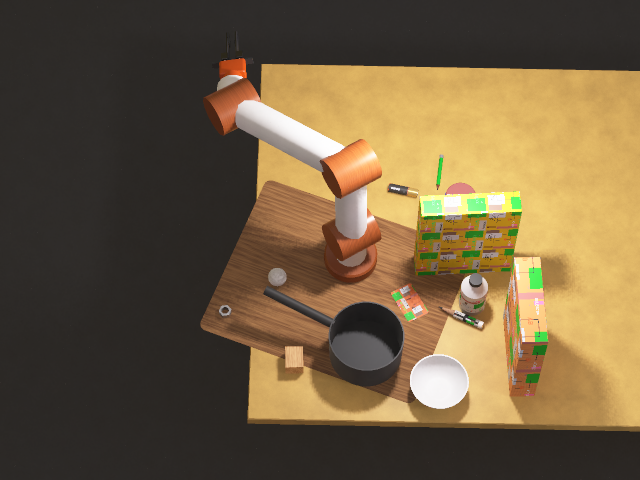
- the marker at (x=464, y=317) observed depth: 451 cm
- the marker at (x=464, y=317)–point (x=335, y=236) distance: 36 cm
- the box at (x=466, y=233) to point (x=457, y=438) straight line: 91 cm
